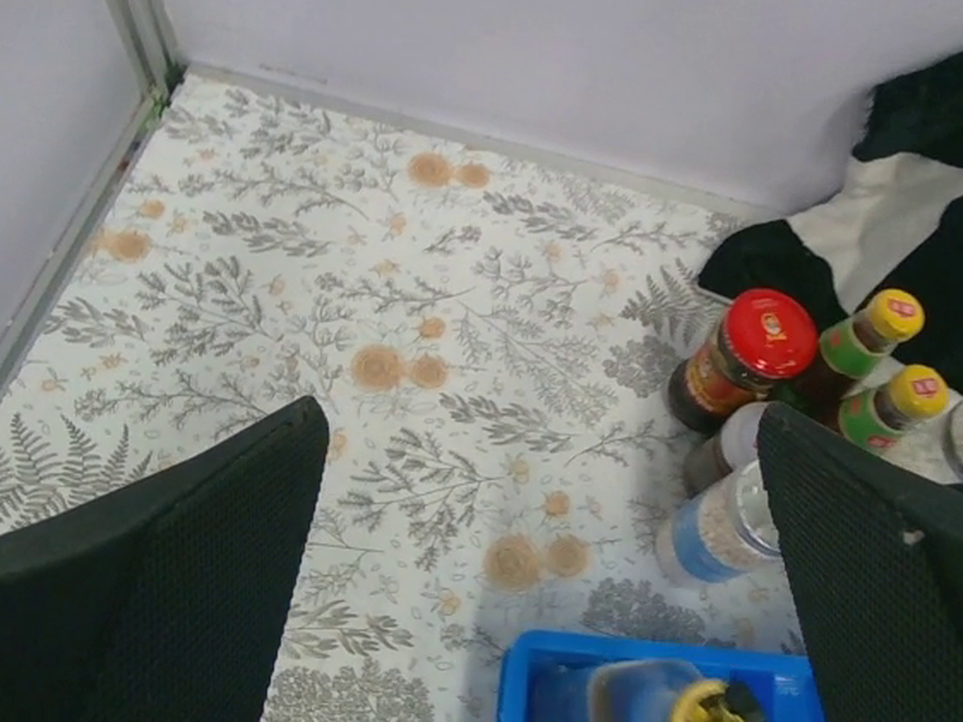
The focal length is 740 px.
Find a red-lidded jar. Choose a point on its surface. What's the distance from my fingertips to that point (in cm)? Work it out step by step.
Where the fingertips would meet: at (544, 411), depth ≈ 14.9 cm
Red-lidded jar: at (761, 345), depth ≈ 49.7 cm
Ahead = object depth - fingertip depth = 49.7 - 14.9 = 34.8 cm
Right of the fingertips ≈ 14.1 cm
Down from the fingertips ≈ 0.0 cm
Total distance = √(ahead² + right² + down²) = √(34.8² + 14.1² + 0.0²) = 37.5 cm
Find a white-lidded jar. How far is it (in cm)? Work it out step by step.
Position in the image: (715, 546)
Edges: (701, 493), (731, 577)
Apparent span = √((731 - 701)² + (577 - 493)²) = 89 px
True span ≈ 5.5 cm
Distance = focal length × true span / apparent span = 740 × 5.5 / 89 = 45.7 cm
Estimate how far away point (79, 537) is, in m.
0.079
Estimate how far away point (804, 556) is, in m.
0.121
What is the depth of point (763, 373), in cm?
49.4
